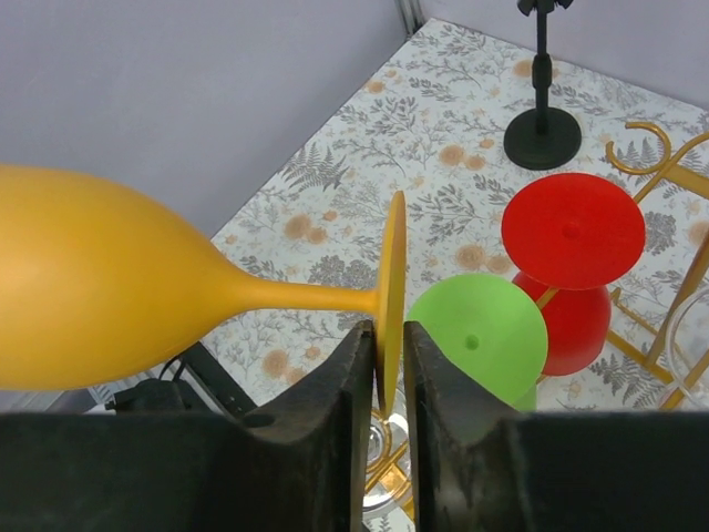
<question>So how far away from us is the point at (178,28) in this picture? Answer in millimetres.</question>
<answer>roughly 660 mm</answer>
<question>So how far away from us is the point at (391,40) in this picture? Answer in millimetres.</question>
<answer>roughly 931 mm</answer>
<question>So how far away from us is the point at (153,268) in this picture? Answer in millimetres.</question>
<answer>roughly 154 mm</answer>
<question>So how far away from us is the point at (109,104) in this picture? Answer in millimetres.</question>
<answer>roughly 651 mm</answer>
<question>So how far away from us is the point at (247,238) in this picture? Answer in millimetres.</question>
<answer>roughly 793 mm</answer>
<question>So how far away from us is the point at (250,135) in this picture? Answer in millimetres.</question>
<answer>roughly 822 mm</answer>
